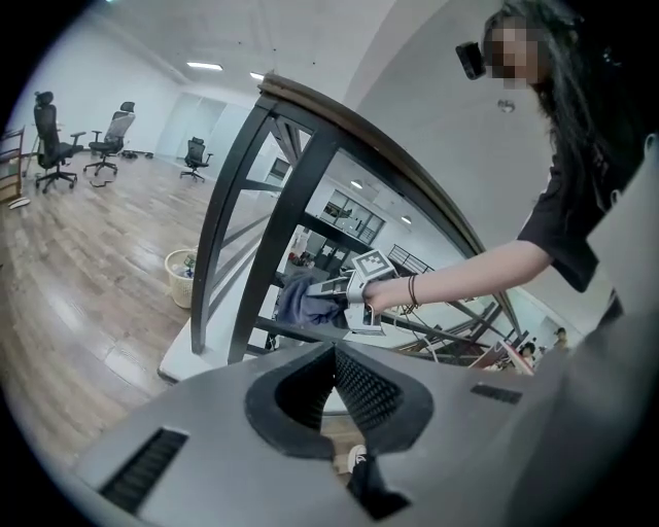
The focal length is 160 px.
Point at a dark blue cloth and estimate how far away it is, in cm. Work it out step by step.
Position in the image: (299, 308)
Edges: (280, 296), (338, 303)
Apparent size = √((338 - 280)² + (303 - 296)²) = 58 px
Real size ≈ 13.7 cm
Depth = focal length × real size / apparent size = 160 × 13.7 / 58 = 37.8 cm
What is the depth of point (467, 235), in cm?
42.4
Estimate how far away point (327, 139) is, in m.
0.27
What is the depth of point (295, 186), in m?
0.30
